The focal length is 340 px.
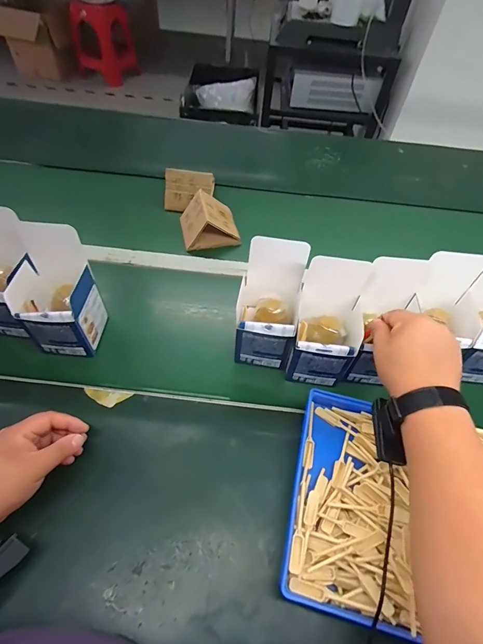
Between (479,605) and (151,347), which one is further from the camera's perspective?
(151,347)

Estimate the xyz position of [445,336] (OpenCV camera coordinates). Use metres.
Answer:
(0.220, 0.015, 0.364)

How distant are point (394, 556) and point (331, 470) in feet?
0.352

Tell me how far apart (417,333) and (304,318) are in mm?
161

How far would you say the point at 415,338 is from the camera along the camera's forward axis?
0.368 meters

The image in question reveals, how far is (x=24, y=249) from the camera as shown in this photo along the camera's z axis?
0.498 m

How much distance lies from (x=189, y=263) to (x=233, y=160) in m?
0.520

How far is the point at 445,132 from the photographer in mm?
1978

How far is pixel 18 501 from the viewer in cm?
35.8

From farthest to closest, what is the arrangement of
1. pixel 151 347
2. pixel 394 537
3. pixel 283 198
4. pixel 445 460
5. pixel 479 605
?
pixel 283 198, pixel 151 347, pixel 394 537, pixel 445 460, pixel 479 605

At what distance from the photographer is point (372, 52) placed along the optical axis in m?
1.764

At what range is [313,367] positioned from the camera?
19.03 inches

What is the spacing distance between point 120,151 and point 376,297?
1.101 m

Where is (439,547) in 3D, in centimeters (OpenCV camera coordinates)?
(15.8, 18.1, 27.1)

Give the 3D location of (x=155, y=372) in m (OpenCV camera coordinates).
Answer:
(-0.177, 0.104, 0.692)

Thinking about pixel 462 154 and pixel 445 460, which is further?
pixel 462 154

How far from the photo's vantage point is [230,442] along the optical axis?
0.463 meters

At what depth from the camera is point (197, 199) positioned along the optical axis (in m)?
0.684

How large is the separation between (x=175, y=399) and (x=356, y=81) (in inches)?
82.68

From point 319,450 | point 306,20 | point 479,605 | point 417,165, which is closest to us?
point 479,605

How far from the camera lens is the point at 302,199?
30.04 inches

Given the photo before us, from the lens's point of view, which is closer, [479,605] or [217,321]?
[479,605]

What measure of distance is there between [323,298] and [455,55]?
203.4 centimetres
